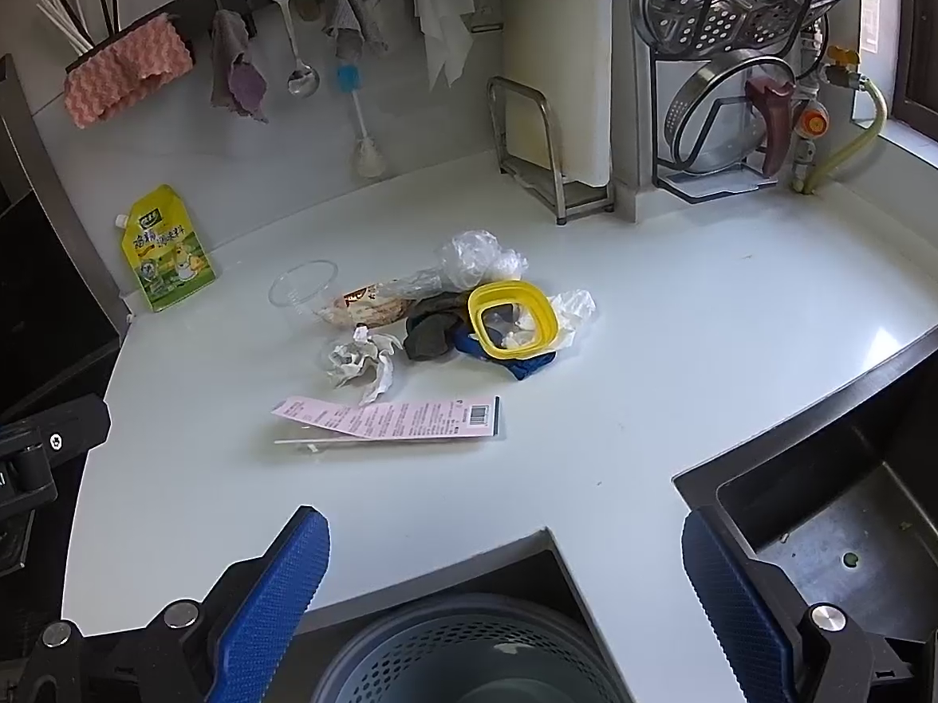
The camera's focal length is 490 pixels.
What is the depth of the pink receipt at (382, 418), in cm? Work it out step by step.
True size: about 17.3 cm
Opposite edges: (285, 418), (498, 418)
Apparent size = 498 - 285 = 213 px
Depth = focal length * true size / apparent size = 490 * 17.3 / 213 = 39.8 cm
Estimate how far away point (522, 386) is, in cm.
41.3
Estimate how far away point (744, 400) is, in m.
0.37
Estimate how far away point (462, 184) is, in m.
0.71
